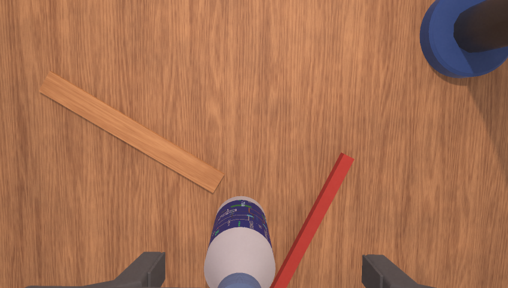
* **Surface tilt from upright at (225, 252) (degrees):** 24
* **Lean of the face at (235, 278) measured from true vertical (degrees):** 0
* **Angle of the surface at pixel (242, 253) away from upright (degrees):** 24
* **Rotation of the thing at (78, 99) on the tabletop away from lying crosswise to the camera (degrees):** 32
